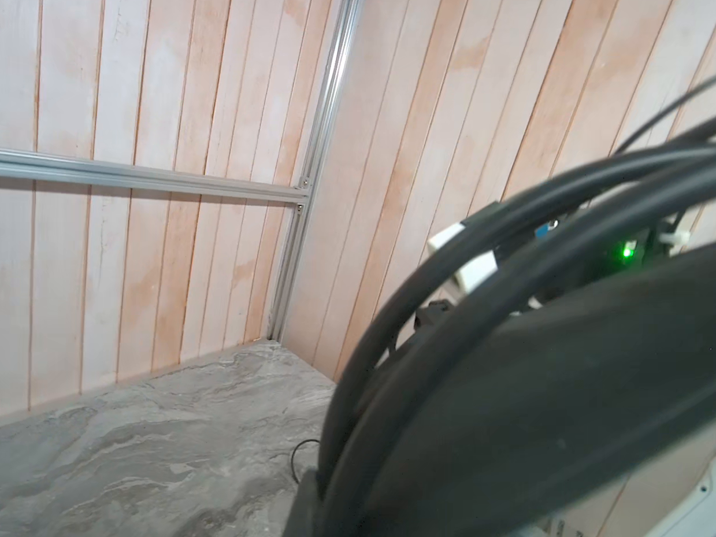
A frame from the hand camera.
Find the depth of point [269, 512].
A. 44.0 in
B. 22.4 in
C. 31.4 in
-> B
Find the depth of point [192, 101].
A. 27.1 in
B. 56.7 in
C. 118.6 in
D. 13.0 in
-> A
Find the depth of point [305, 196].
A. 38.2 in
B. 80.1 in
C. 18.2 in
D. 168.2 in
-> A
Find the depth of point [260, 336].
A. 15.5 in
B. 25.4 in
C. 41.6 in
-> C
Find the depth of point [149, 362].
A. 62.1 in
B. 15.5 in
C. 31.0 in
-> C
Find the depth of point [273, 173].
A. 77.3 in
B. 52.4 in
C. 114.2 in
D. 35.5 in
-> D
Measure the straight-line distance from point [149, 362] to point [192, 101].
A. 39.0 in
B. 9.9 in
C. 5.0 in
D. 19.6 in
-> D
